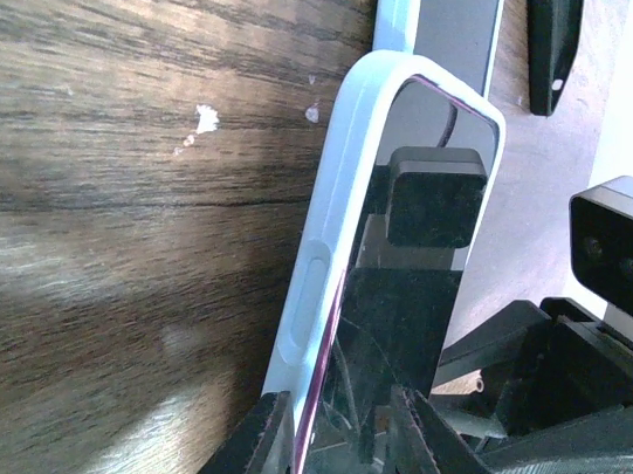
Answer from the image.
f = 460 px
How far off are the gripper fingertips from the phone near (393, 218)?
1.7 in.
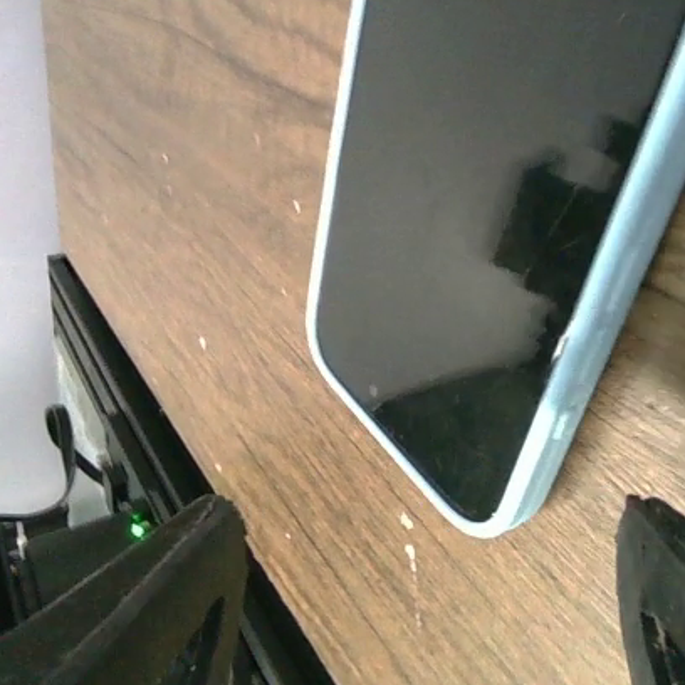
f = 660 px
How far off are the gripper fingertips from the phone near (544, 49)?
2.9 in.
